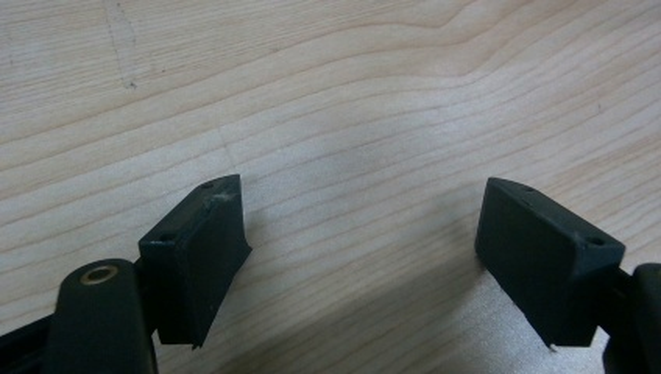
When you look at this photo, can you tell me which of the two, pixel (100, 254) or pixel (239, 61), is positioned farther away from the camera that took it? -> Pixel (239, 61).
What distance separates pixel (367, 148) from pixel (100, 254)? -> 9.2 cm.
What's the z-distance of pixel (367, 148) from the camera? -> 11.7 cm.
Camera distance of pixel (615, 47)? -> 13.3 cm.
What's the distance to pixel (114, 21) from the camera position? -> 13.5 cm.
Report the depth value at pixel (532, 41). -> 13.4 cm.
